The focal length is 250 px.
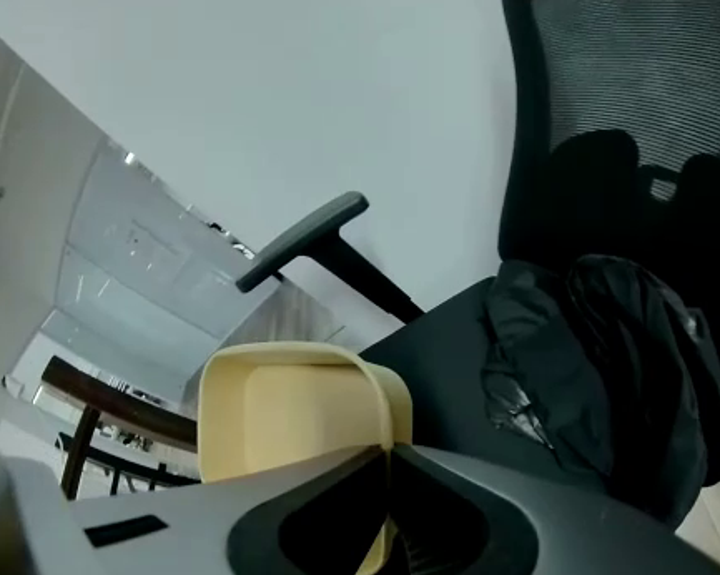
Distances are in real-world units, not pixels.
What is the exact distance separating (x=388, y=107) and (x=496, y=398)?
1.702 feet

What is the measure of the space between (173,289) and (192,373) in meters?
1.53

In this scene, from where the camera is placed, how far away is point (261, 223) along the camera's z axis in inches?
19.92

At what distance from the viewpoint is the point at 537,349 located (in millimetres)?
272

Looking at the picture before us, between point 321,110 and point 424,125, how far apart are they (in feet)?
0.62

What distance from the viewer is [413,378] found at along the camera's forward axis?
418 mm

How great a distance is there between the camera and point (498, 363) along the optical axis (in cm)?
32.2

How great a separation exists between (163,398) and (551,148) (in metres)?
4.61

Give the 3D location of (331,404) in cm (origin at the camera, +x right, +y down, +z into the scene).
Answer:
(-1.8, 7.0, 14.2)

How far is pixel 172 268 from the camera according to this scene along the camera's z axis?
2504 mm

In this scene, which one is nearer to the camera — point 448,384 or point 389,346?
point 448,384

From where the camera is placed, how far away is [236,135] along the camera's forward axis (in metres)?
0.41

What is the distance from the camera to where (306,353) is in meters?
0.14

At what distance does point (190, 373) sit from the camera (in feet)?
11.13

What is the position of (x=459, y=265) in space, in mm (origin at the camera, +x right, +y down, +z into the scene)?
(262, -65, 639)

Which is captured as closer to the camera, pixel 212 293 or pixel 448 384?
pixel 448 384

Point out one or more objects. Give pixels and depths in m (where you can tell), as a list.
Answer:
- black office chair [642, 50]
- dark jacket [607, 368]: 0.181 m

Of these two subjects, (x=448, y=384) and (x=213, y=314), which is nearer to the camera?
(x=448, y=384)
